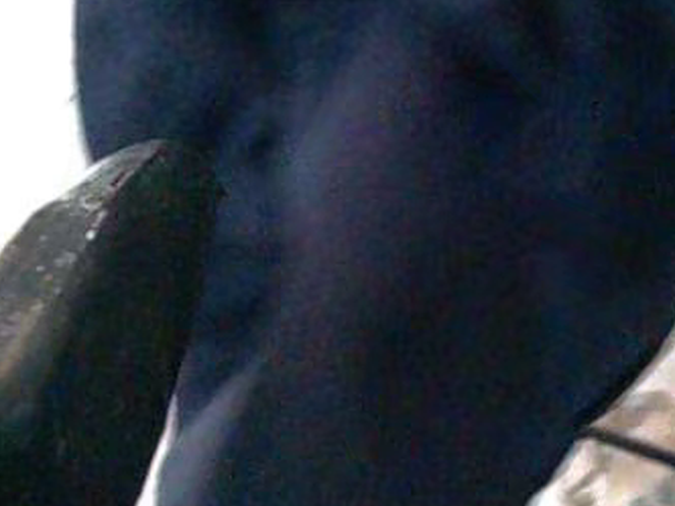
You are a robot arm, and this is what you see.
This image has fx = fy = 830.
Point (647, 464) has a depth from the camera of 83 cm.
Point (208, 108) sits 13 cm from the camera.
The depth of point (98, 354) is 7 cm.
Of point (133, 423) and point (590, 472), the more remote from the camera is point (590, 472).
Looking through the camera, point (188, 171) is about 9 cm away.
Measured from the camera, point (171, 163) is 9 cm away.
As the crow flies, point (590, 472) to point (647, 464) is 6 cm.
